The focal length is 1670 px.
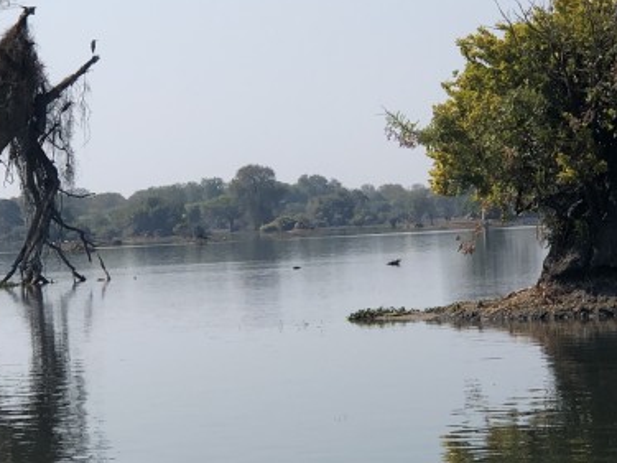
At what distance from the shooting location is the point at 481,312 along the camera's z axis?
45160 millimetres

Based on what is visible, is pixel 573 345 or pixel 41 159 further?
pixel 41 159

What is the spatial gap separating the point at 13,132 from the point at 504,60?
119 ft

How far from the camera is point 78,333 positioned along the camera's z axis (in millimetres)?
48766

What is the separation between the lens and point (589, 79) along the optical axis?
4295 centimetres

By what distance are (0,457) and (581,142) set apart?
22.3 meters

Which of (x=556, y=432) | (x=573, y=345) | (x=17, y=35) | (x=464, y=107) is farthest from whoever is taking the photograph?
(x=17, y=35)

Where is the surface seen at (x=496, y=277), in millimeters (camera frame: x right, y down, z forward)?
(7961, 1956, 71143)

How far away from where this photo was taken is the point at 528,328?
41.9m

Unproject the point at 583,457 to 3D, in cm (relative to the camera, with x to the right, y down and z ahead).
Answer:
(353, 289, 2151)

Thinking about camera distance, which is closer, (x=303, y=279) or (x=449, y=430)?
(x=449, y=430)

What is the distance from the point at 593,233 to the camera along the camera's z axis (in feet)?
142

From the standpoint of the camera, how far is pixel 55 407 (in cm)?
2994

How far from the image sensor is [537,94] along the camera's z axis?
138 feet

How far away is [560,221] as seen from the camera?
44.2 metres

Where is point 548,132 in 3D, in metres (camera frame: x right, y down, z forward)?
(6.08, -2.50, 42.48)

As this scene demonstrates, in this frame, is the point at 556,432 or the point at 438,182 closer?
the point at 556,432

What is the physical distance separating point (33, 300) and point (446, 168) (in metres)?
28.5

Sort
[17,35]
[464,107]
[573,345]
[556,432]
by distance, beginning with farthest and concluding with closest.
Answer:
1. [17,35]
2. [464,107]
3. [573,345]
4. [556,432]

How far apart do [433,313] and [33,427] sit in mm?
20966

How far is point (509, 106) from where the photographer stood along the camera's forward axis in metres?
42.5

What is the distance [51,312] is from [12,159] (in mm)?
18250

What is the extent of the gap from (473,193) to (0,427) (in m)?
20.5
